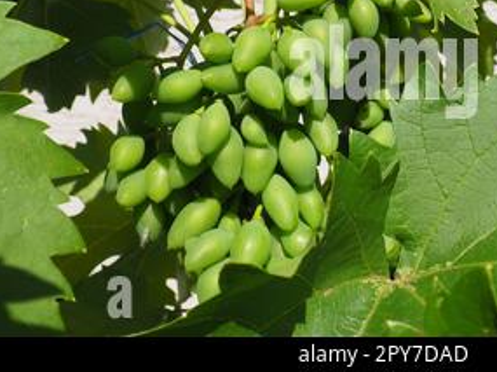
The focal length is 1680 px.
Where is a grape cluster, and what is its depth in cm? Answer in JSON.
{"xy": [274, 86], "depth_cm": 57.6}
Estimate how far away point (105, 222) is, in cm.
76.4
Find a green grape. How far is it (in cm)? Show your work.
Location: (297, 158)
Edge pixels: (288, 130), (307, 186)
Apparent size = sqrt((307 - 288)^2 + (186 - 130)^2) = 59 px
True size ≈ 2.1 cm
Distance from the camera = focal length * true size / apparent size = 1680 * 2.1 / 59 = 59.8 cm
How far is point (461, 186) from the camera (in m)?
0.616
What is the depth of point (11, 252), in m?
0.573
